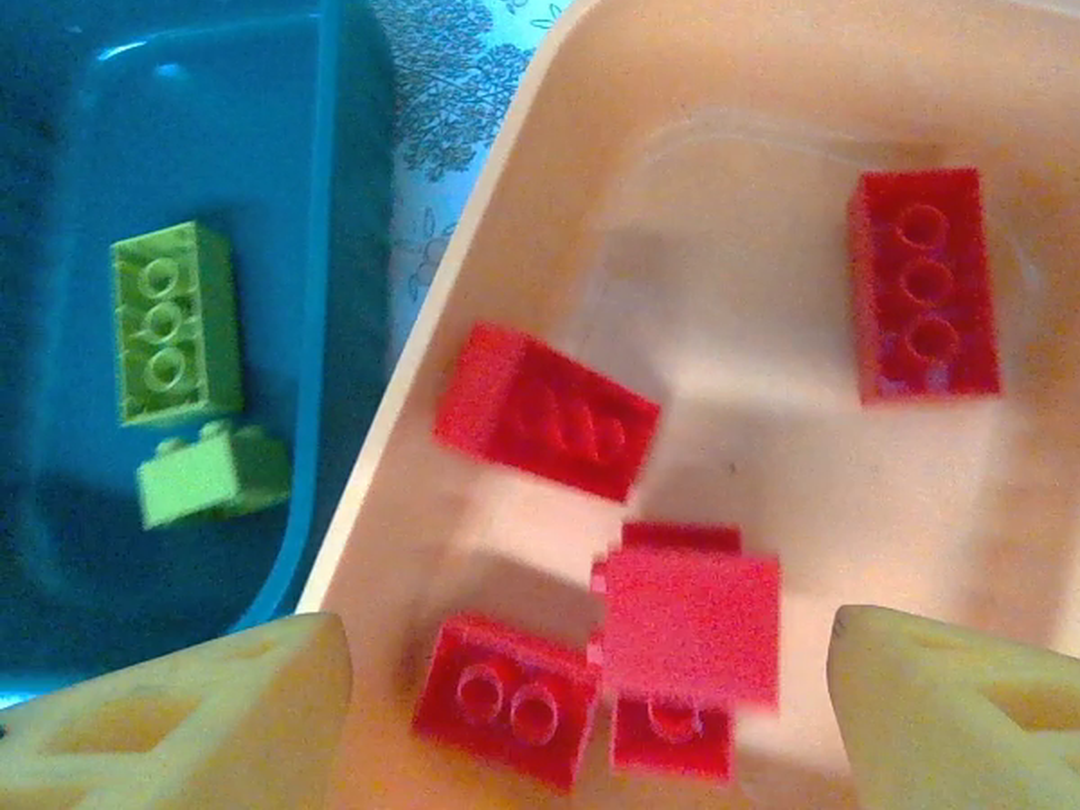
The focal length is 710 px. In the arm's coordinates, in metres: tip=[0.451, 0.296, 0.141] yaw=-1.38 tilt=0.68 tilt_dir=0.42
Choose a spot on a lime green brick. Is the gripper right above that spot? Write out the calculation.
Lime green brick: pixel (177, 333)
Going straight down, the gripper lands at: (641, 600)
Error right in the picture ~ -0.153 m
Error up in the picture ~ 0.080 m
Picture right, in the arm's axes = (cos(yaw), sin(yaw)) = (cos(-1.38), sin(-1.38)) = (0.190, -0.982)
Picture up, in the arm's axes = (-sin(yaw), cos(yaw)) = (0.982, 0.190)
Move = error right * picture right + error up * picture up = -0.153 * (0.190, -0.982) + 0.080 * (0.982, 0.190) = (0.049, 0.165) m
New position = tip + move = (0.451, 0.296) + (0.049, 0.165) = (0.500, 0.461) m
Length of the move = sqrt(0.049**2 + 0.165**2) = 0.172 m
Lined up (within 0.02 m)? 0.172 >= 0.02, so no
